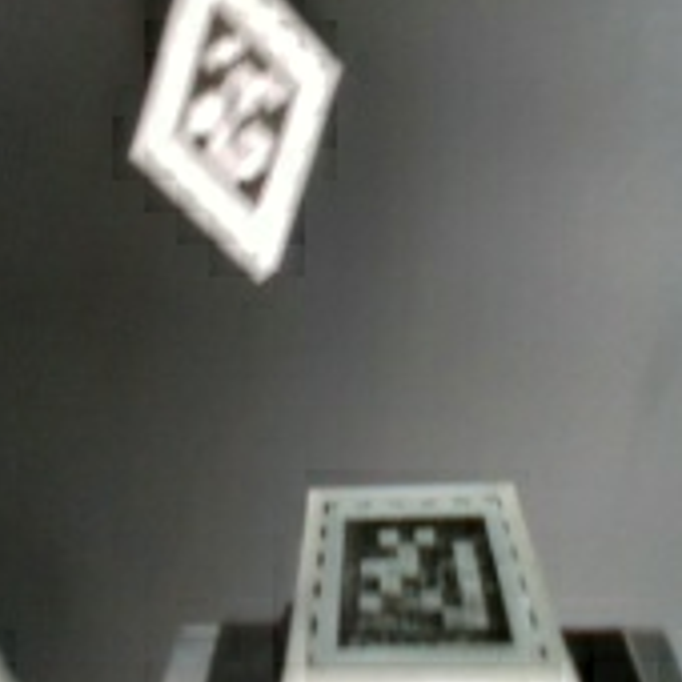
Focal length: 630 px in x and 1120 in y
How far away from the viewer does the point at [158, 387] sit? (in inches) Reply in plain English.
Answer:
About 6.7 inches from the camera.
please estimate depth for the point at [531, 403]
(in inches) Reply in plain English.
Answer:
Its depth is about 6.7 inches.
Give me the range from the camera to the point at [254, 451]. (in inches) Reply in plain English.
Answer:
It's about 6.8 inches away.
Tell me the distance between the camera and the point at [395, 431]. (in inches) Reply in plain English.
Answer:
6.7 inches.
